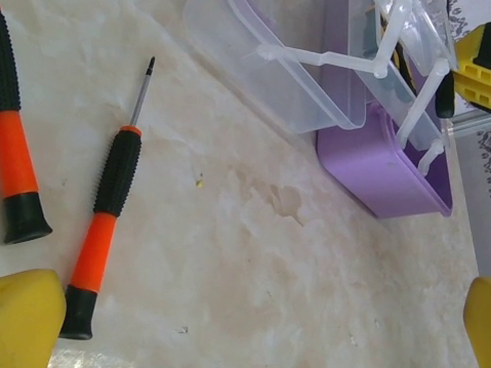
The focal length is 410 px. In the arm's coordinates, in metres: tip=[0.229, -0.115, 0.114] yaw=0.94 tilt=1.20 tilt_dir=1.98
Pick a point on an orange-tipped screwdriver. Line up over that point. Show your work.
Orange-tipped screwdriver: pixel (82, 289)
Going straight down, the gripper lands at: (43, 314)
Gap right in the picture ≈ 0.007 m
Gap up in the picture ≈ 0.009 m
Picture right, in the arm's axes = (cos(yaw), sin(yaw)) = (cos(0.94), sin(0.94)) = (0.590, 0.808)
Picture up, in the arm's axes = (-sin(yaw), cos(yaw)) = (-0.808, 0.590)
Move = gap right × picture right + gap up × picture up = 0.007 × (0.590, 0.808) + 0.009 × (-0.808, 0.590) = (-0.003, 0.011) m
New position = tip + move = (0.229, -0.115) + (-0.003, 0.011) = (0.226, -0.104) m
Length of the move = √((-0.003)² + 0.011²) = 0.011 m
Lined up before moving (within 0.02 m)? 0.011 < 0.02, so yes
